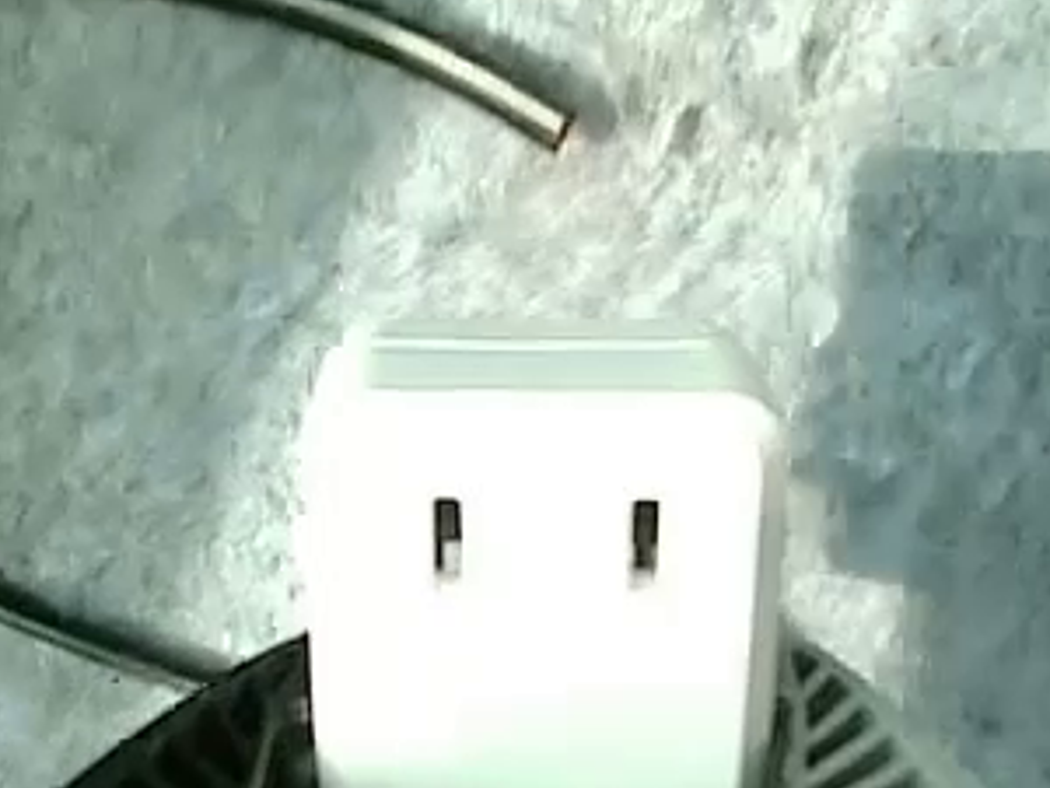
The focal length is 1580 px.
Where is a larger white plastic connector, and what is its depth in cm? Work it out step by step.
Position in the image: (544, 509)
Opposite edges: (313, 700), (771, 700)
Apparent size = 771 - 313 = 458 px
Real size ≈ 3.3 cm
Depth = focal length · real size / apparent size = 1580 · 3.3 / 458 = 11.4 cm
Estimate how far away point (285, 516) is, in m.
0.194
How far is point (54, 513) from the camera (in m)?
0.198
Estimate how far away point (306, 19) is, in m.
0.174
